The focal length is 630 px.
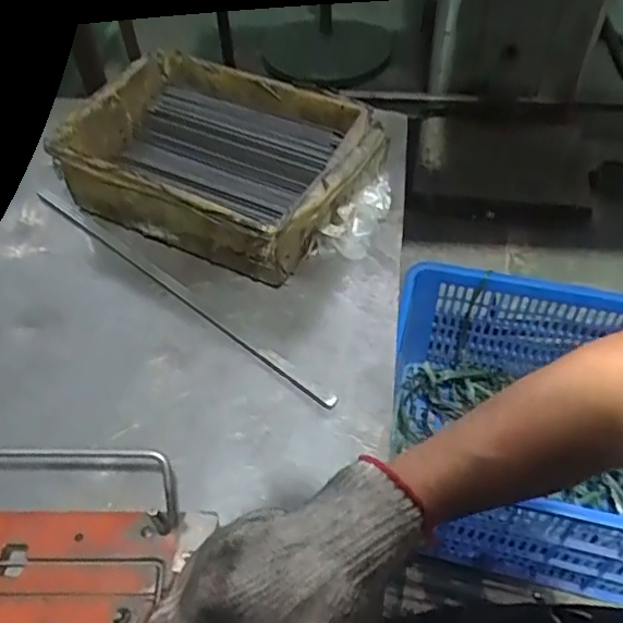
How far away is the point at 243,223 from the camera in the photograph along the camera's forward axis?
481mm

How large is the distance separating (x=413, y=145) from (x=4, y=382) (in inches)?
54.12

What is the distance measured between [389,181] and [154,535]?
376 mm

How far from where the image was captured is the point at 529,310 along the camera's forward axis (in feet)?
3.627

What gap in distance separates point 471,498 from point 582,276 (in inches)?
55.32

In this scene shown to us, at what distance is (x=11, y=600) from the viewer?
0.376m

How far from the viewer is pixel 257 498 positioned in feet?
1.401

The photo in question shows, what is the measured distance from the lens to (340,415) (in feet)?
1.512

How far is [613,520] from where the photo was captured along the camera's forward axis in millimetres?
795

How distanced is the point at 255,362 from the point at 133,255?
162mm

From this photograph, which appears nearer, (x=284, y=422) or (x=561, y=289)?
(x=284, y=422)

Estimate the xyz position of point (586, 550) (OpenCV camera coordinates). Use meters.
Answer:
(0.396, 0.344, 0.901)

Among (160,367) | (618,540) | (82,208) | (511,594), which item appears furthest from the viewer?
(511,594)

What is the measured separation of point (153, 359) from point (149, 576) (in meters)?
0.170

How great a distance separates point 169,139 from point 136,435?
32.4 centimetres

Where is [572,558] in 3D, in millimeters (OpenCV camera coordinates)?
(395, 374, 948)

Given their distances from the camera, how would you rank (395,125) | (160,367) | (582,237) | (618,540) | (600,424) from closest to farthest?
(600,424) → (160,367) → (395,125) → (618,540) → (582,237)

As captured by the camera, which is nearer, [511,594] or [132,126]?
[132,126]

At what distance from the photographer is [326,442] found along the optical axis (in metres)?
0.451

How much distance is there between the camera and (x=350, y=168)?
52.1 cm

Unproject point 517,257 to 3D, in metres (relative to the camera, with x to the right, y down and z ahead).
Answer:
(0.506, -0.132, 1.535)

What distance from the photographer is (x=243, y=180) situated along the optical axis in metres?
0.599

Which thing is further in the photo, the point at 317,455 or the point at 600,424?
the point at 317,455
